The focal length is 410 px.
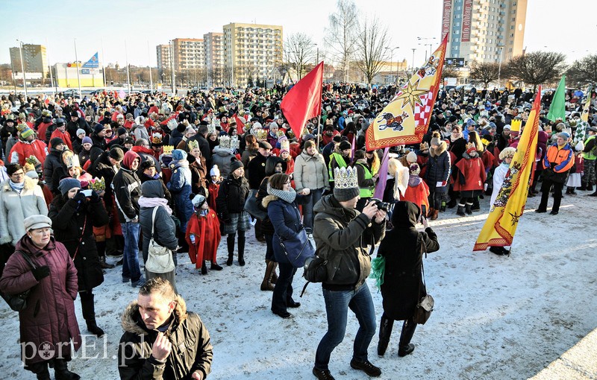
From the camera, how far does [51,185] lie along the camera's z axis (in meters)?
7.13

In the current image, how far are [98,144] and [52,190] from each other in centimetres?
194

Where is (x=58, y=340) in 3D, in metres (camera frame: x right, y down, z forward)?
(-2.06, 1.29, 3.48)

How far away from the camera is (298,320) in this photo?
4715mm

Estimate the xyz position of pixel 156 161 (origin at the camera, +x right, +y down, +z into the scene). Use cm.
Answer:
(-247, -50, 706)

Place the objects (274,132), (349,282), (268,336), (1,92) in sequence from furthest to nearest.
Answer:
(1,92), (274,132), (268,336), (349,282)

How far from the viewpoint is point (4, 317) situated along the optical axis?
190 inches

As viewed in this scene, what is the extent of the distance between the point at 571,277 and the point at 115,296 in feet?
20.7

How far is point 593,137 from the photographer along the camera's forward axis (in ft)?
33.6

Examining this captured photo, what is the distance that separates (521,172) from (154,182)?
207 inches

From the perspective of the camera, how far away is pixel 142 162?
20.3ft

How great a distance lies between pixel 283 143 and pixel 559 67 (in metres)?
55.6

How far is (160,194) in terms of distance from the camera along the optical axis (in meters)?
4.89

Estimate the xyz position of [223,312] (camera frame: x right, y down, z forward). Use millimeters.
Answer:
(-908, 1486, 4918)

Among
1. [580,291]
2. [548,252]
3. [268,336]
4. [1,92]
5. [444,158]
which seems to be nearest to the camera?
[268,336]

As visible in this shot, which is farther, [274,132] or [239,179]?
[274,132]

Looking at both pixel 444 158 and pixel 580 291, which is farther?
pixel 444 158

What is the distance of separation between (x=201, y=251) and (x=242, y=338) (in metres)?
1.80

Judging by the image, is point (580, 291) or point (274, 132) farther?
point (274, 132)

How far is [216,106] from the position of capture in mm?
24250

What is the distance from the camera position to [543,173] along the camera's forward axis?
874 cm

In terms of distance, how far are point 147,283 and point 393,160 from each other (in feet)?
17.7

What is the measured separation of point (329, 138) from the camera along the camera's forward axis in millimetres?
11023
